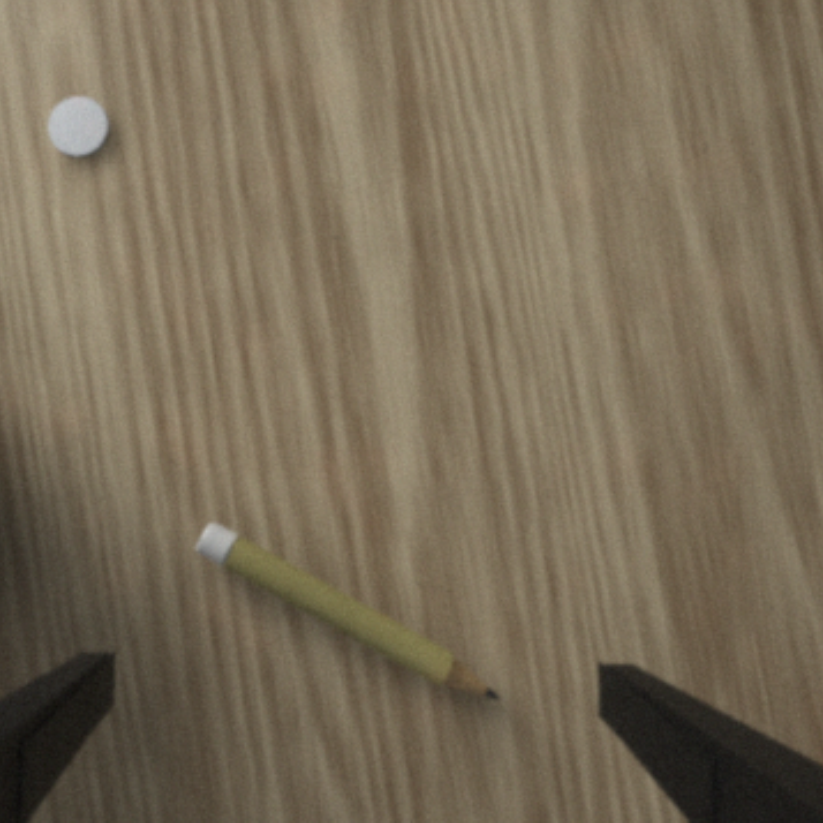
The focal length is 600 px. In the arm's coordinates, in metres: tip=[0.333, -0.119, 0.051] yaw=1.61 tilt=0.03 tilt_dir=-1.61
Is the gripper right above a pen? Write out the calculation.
Pen: at (337, 609)
Going straight down, the gripper lands at: (354, 590)
Gap right in the picture: about -0.004 m
Gap up in the picture: about -0.003 m
Picture right, in the arm's axes = (cos(yaw), sin(yaw)) = (cos(1.61), sin(1.61)) = (-0.039, 0.999)
Picture up, in the arm's axes = (-sin(yaw), cos(yaw)) = (-0.999, -0.039)
Move = gap right * picture right + gap up * picture up = -0.004 * (-0.039, 0.999) + (-0.003) * (-0.999, -0.039) = (0.003, -0.004) m
New position = tip + move = (0.333, -0.119) + (0.003, -0.004) = (0.336, -0.123) m
Length of the move = sqrt(0.003^2 + (-0.004)^2) = 0.005 m
Lined up (within 0.02 m)? 0.005 < 0.02, so yes
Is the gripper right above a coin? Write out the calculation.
Coin: at (79, 127)
Going straight down, the gripper lands at: (354, 590)
Gap right in the picture: about -0.091 m
Gap up in the picture: about 0.147 m
Picture right, in the arm's axes = (cos(yaw), sin(yaw)) = (cos(1.61), sin(1.61)) = (-0.039, 0.999)
Picture up, in the arm's axes = (-sin(yaw), cos(yaw)) = (-0.999, -0.039)
Move = gap right * picture right + gap up * picture up = -0.091 * (-0.039, 0.999) + 0.147 * (-0.999, -0.039) = (-0.143, -0.097) m
New position = tip + move = (0.333, -0.119) + (-0.143, -0.097) = (0.190, -0.216) m
Length of the move = sqrt((-0.143)^2 + (-0.097)^2) = 0.173 m
Lined up (within 0.02 m)? 0.173 >= 0.02, so no
